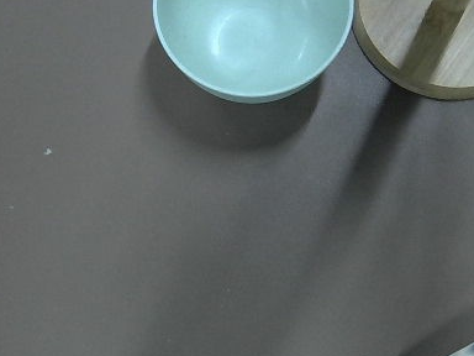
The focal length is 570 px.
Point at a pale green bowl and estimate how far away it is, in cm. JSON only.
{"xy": [253, 1], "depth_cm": 43.0}
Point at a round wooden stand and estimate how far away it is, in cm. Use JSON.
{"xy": [456, 0], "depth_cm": 40.8}
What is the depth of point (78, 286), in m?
0.410
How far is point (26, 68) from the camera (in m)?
0.441
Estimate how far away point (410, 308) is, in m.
0.400
